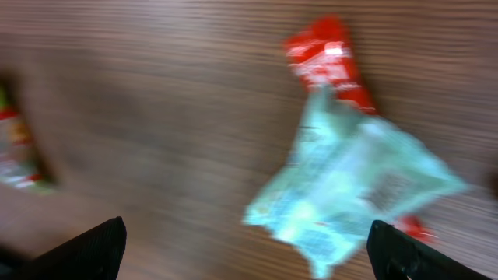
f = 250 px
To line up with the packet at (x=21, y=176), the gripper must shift left.
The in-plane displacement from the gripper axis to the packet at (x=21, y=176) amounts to 0.251 meters left and 0.081 meters down.
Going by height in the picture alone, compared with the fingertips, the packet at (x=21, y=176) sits higher.
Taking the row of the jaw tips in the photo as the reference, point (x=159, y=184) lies above it.
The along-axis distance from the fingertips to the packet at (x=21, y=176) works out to 0.162 meters.
